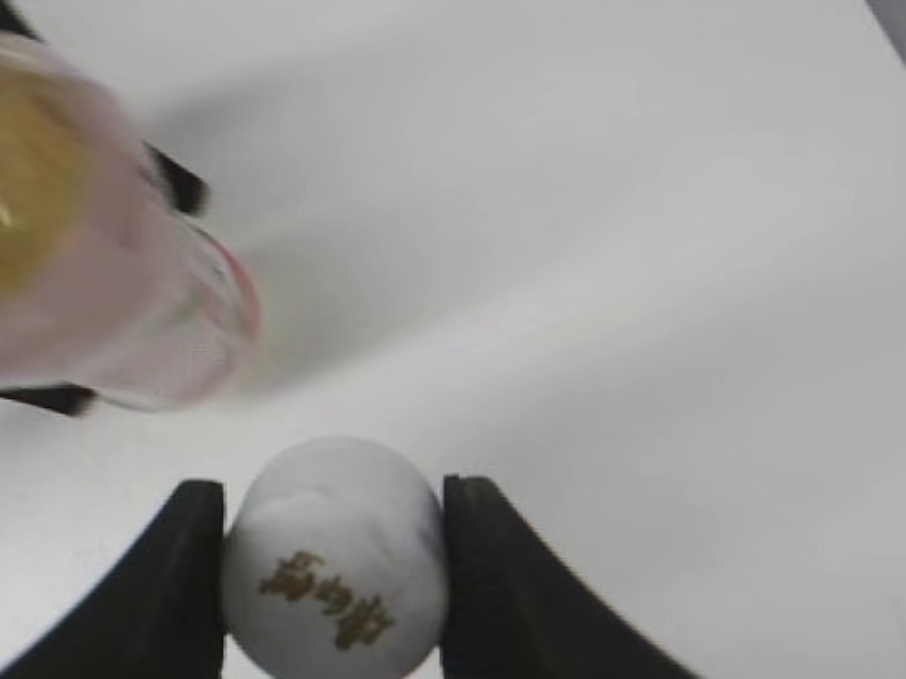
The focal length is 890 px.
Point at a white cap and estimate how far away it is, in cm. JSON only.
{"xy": [334, 600], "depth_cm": 10.4}
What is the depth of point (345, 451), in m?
0.112
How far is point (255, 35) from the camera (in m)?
0.395
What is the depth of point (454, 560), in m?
0.107
